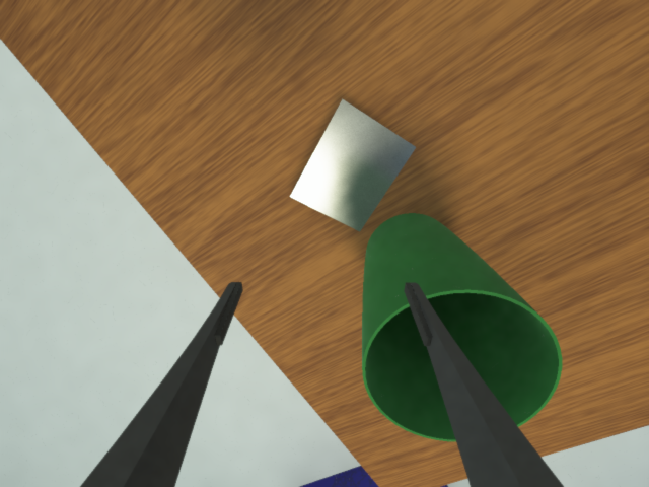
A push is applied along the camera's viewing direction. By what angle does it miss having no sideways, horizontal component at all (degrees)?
21

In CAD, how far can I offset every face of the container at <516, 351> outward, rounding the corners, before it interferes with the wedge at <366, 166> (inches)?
0.6

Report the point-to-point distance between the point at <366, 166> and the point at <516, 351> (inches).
9.6

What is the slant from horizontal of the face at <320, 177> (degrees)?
14

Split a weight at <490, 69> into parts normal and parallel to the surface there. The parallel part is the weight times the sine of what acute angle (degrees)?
0

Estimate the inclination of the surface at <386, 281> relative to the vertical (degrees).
0

